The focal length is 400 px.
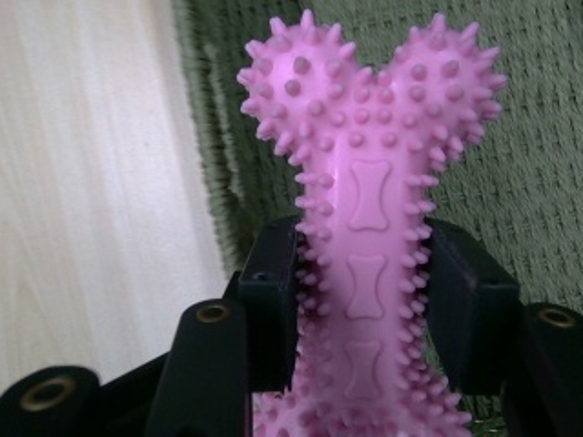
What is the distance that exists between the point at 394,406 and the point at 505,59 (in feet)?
0.825

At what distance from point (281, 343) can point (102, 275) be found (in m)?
0.232

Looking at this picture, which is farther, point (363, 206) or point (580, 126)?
point (580, 126)

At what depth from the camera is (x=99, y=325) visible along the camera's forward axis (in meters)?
0.265

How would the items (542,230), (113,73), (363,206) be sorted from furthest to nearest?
(113,73), (542,230), (363,206)

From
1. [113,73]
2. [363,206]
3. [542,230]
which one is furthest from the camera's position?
[113,73]

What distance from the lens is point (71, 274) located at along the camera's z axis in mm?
268

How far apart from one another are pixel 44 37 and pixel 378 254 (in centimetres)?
30.1

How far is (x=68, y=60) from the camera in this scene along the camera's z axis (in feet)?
0.904

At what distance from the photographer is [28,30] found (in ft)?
0.915

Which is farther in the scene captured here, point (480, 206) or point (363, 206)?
point (480, 206)

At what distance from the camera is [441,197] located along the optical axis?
9.72 inches

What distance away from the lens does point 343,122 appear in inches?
2.94

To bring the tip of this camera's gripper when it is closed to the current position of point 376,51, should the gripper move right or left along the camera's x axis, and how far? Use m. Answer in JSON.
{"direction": "right", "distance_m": 0.039}

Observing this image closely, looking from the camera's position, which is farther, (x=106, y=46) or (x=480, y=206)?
(x=106, y=46)

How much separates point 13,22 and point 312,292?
1.026ft

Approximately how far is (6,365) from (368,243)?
29.1cm

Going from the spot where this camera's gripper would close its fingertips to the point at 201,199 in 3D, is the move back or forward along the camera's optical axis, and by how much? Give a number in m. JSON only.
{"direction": "forward", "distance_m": 0.152}

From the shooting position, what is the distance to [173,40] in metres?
0.269

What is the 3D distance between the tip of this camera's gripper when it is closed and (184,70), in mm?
87

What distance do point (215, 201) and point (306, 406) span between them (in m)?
0.078

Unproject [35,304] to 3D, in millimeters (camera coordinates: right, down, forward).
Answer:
(-166, 57, 269)

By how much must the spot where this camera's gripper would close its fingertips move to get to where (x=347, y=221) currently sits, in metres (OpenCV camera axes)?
(-0.006, -0.006, -0.035)

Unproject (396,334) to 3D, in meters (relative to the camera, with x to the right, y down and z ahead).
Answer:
(0.021, 0.023, 0.078)

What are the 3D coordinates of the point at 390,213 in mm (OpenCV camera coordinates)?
(19, -1, 75)

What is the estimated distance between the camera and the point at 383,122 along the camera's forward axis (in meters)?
0.073

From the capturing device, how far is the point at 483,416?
0.235 metres
